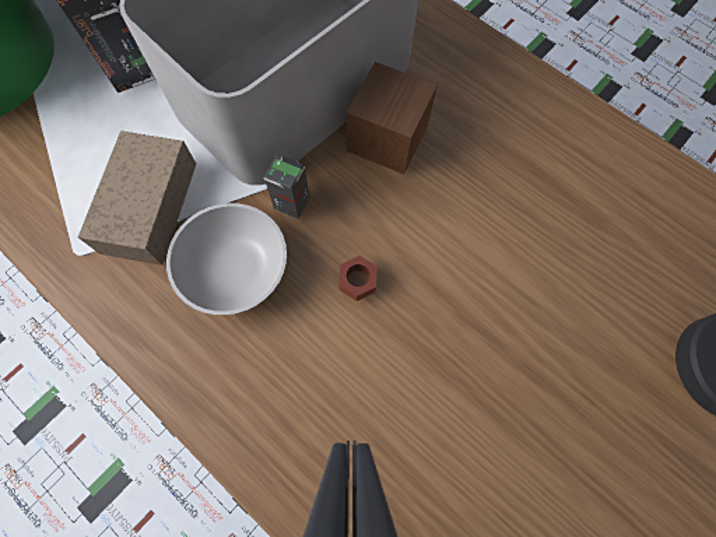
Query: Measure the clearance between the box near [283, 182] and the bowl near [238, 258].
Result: ~17mm
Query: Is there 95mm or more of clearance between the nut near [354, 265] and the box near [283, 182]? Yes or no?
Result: no
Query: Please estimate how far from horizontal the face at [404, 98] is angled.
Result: ~0°
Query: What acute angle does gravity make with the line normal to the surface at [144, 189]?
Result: ~0°
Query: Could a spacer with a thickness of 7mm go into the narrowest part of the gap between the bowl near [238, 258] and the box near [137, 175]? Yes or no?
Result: yes
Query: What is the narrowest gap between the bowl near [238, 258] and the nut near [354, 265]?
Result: ~47mm
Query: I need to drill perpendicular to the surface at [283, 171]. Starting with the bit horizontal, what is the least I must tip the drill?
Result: ~90°
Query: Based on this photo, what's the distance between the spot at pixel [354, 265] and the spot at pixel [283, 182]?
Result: ~92mm
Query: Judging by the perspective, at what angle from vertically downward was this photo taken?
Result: ~20°
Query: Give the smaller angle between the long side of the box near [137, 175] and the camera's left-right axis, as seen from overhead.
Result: ~80°
